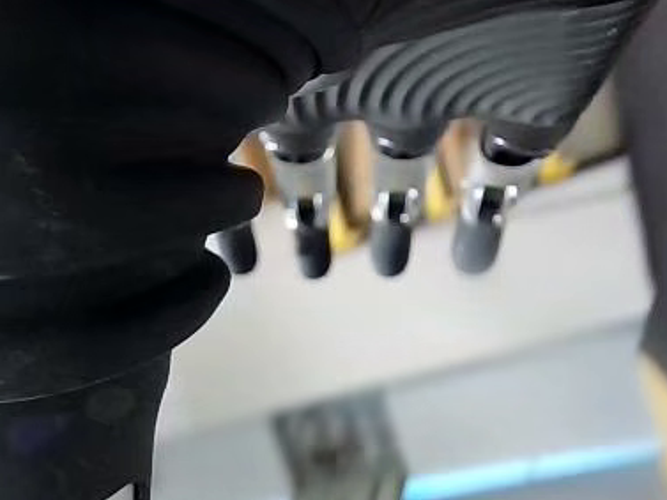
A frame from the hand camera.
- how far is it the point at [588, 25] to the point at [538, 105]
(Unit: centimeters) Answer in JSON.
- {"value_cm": 2.0}
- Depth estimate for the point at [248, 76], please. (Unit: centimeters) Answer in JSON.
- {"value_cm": 6.5}
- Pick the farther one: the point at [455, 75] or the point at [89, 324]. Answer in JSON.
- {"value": "point at [455, 75]"}
